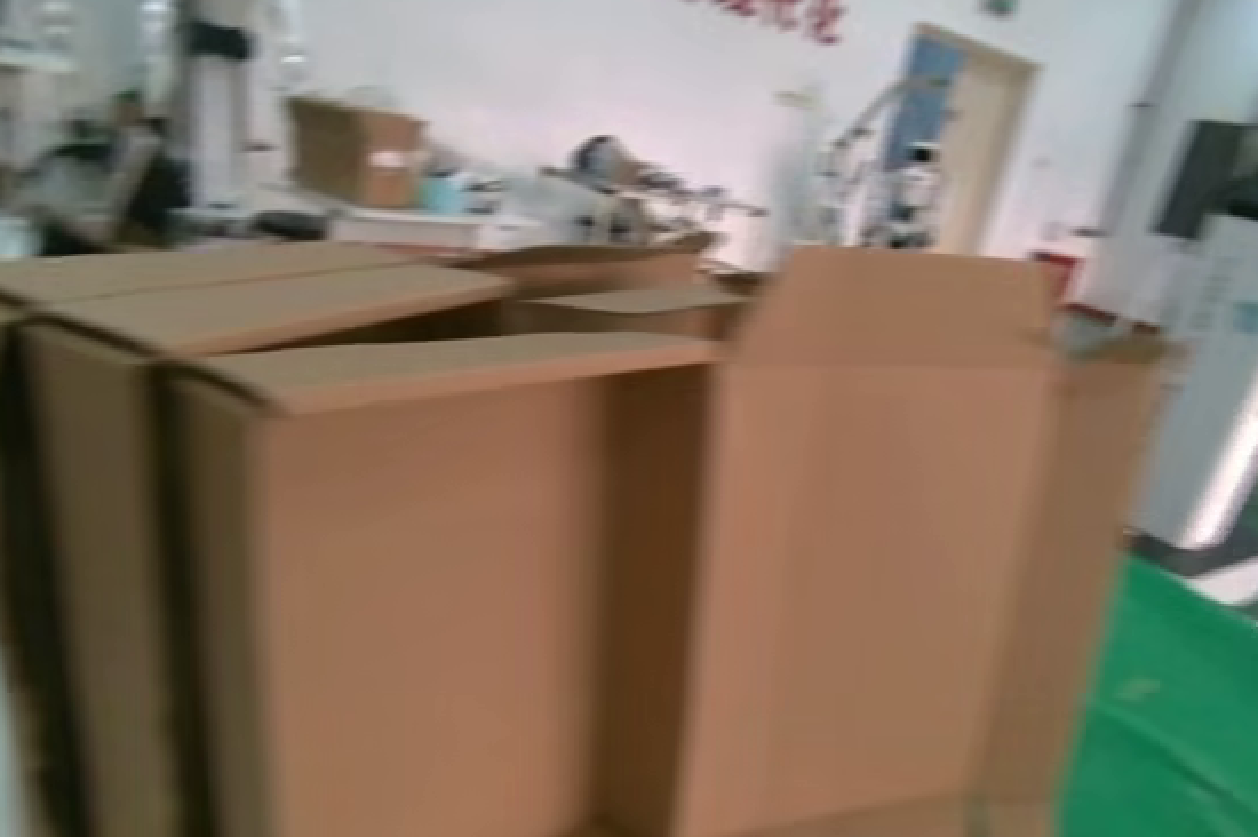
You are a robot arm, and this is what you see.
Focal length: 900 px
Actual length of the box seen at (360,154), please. 42 centimetres or so.
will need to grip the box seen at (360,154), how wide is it My estimate is 28 centimetres.
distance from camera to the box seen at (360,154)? Close to 267 centimetres.
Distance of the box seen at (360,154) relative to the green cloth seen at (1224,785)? That's roughly 274 centimetres.
